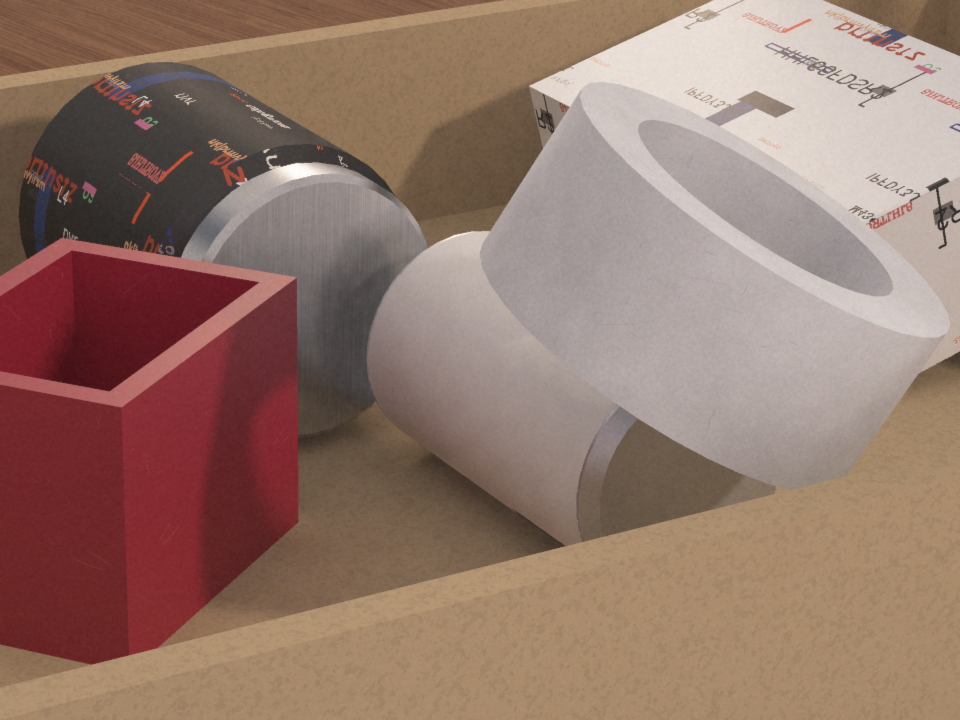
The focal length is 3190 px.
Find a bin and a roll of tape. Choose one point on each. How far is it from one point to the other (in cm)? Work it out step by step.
Bin: at (143, 453), depth ≈ 79.9 cm
Roll of tape: at (710, 291), depth ≈ 75.1 cm
Difference across the image ≈ 14.4 cm
Depth difference = 79.9 - 75.1 = 4.8 cm
Straight-line distance = √(difference across the image² + depth difference²) = √(14.4² + 4.8²) = 15.2 cm
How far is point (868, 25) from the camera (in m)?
1.07
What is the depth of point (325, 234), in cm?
91.9
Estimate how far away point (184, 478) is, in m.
0.82
